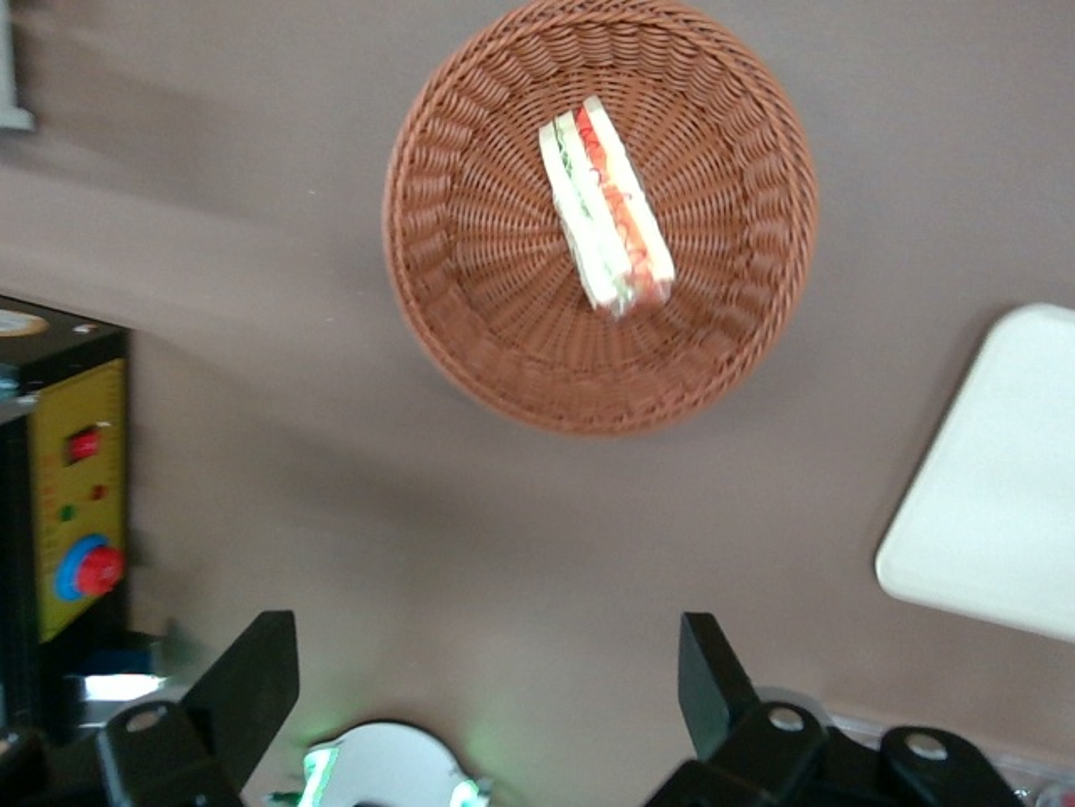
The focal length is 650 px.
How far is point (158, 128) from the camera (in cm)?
49.3
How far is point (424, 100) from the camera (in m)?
0.425
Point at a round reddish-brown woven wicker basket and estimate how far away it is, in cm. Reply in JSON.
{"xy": [494, 303], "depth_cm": 51.6}
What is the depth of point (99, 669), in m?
0.602
